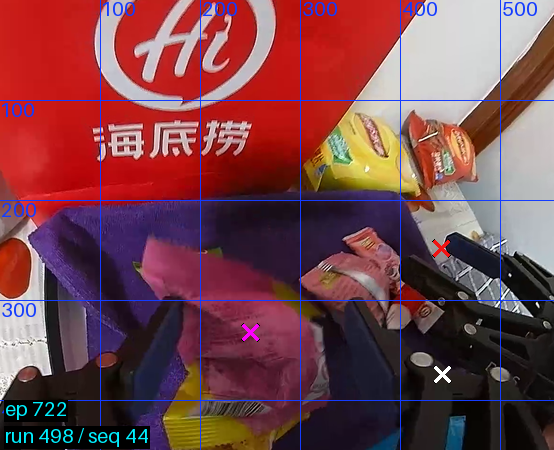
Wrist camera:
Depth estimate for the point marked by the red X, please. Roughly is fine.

343 millimetres.

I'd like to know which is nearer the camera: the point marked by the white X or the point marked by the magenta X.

The point marked by the white X.

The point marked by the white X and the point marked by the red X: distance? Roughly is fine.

326 millimetres.

